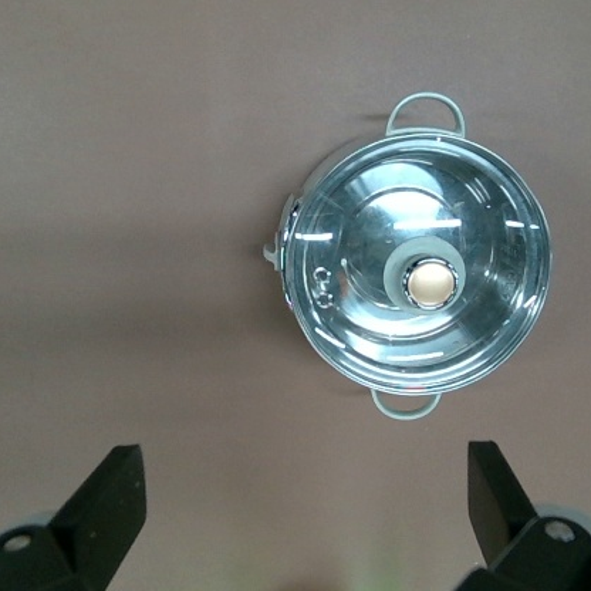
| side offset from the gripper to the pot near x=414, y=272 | right by 72 millimetres |
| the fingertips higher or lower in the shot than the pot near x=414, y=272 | lower |
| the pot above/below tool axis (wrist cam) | up by 10 millimetres |
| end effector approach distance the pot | 290 millimetres |
